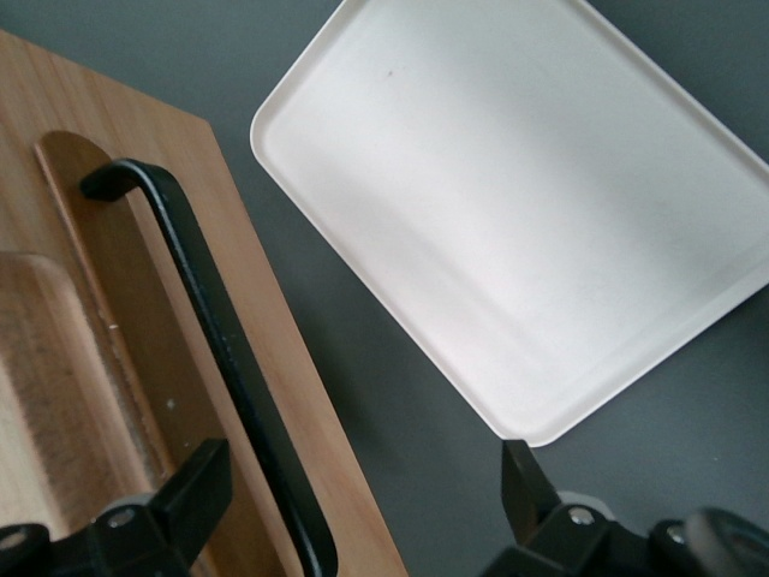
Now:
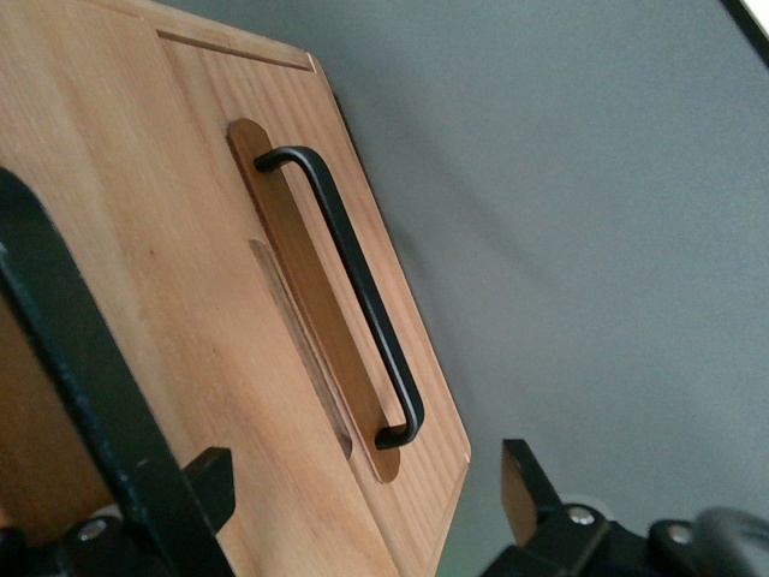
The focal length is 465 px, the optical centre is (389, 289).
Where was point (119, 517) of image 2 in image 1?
on the gripper
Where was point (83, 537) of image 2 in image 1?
on the gripper
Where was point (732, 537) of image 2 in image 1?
on the gripper
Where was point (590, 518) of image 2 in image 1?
on the gripper
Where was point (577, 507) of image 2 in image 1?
on the gripper
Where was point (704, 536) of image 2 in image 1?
on the gripper
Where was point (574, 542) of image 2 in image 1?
on the gripper
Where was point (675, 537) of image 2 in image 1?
on the gripper
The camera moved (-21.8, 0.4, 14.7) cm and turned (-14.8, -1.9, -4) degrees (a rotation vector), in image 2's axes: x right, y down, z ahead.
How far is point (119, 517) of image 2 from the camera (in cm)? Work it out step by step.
In image 1: it moves with the camera, so can't triangulate
Estimated depth: about 9.5 cm
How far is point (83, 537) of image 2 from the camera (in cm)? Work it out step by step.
In image 1: it moves with the camera, so can't triangulate
Estimated depth: about 9.2 cm
